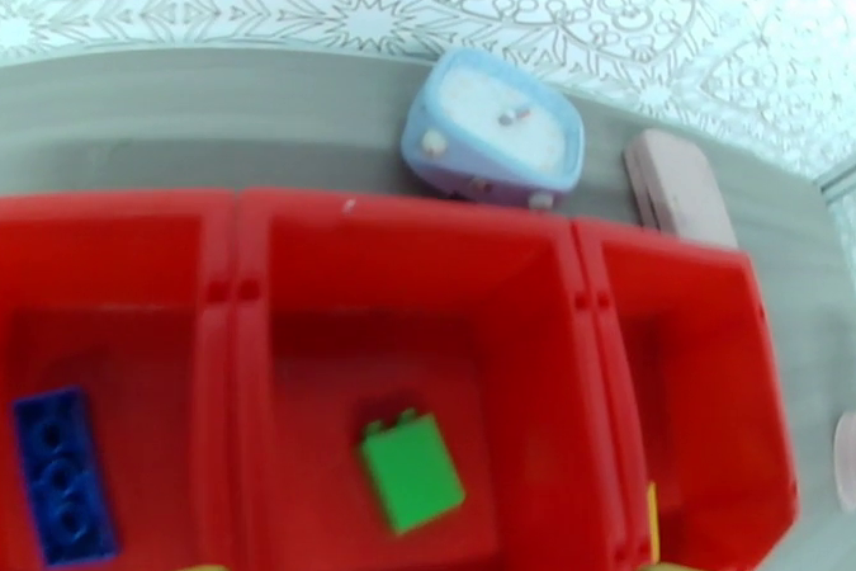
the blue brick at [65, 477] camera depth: 15.5 cm
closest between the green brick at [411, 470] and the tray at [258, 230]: the tray
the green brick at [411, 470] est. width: 3.3 cm
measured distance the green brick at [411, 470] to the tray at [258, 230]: 10.9 cm
